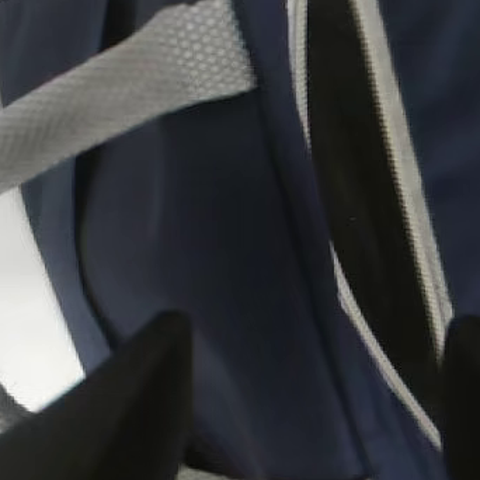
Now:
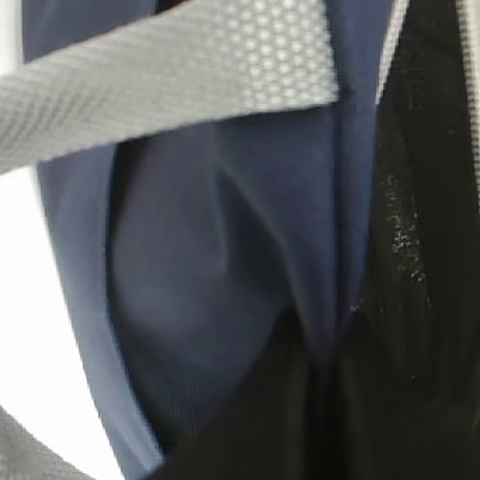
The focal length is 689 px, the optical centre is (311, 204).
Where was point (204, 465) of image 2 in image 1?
on the gripper
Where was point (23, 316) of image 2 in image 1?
[12, 299]
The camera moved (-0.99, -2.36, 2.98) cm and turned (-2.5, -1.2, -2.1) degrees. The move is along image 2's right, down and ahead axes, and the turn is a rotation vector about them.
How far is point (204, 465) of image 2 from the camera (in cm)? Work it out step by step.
In image 1: it moves with the camera, so can't triangulate
Depth by eye ≈ 7.1 cm
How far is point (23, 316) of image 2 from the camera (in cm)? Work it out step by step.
In image 1: (12, 299)
Lens distortion: small
Without the rotation = (12, 299) rotated by (2.5, 1.2, 2.1) degrees = (28, 257)
Disparity in y = 257 − 316 = -59 px
Pixels from centre = 257 − 204 = 53 px
Depth = (focal length × move down − pixels from centre × move ahead) / disparity = (689 × (-2.36) − 53 × 2.98) / (-59) = (-1626.04 − 157.94) / (-59) = -1783.98 / (-59) = 30.2 cm
